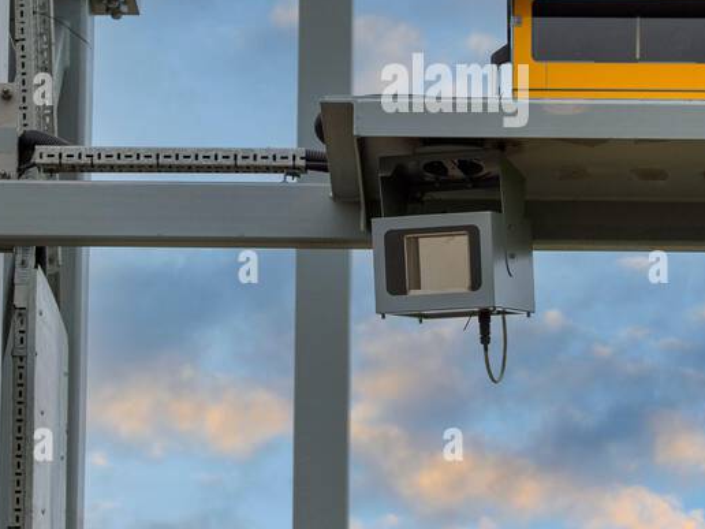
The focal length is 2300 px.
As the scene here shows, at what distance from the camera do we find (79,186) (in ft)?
48.3

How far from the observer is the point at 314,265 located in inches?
737

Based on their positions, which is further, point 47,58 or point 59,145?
point 47,58

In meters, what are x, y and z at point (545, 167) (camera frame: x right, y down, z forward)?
(1.26, -0.63, 14.97)

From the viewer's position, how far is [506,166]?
577 inches

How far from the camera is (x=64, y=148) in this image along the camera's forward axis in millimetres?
15017

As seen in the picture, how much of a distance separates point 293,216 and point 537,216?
73.5 inches

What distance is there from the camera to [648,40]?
16441mm

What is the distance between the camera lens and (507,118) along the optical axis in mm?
14054

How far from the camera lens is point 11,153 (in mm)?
14829

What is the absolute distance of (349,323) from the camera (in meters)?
19.0

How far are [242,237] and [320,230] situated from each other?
512 millimetres

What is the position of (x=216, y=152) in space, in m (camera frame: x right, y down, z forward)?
(-0.88, -0.73, 14.99)

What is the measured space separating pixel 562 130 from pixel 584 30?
268 cm

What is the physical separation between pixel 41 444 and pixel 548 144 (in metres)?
4.36

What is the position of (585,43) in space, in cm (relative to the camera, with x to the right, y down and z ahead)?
(168, -160, 1652)

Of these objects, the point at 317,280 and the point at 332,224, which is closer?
the point at 332,224

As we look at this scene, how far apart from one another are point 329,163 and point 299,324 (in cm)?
444

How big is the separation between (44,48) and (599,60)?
14.4 feet

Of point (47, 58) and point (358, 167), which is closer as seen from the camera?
point (358, 167)

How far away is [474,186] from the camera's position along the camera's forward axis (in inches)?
577
